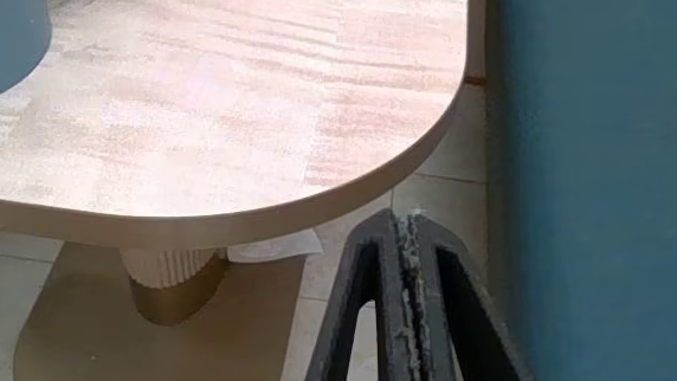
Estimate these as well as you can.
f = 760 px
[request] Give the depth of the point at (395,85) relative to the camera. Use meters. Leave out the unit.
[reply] 0.380
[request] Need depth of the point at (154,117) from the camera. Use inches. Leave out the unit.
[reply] 13.8
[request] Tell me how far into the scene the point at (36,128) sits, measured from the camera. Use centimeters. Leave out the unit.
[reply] 33.8
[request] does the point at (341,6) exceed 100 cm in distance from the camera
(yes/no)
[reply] No.
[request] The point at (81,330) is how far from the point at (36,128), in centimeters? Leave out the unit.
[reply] 82.6
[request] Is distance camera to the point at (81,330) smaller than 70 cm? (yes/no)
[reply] No.
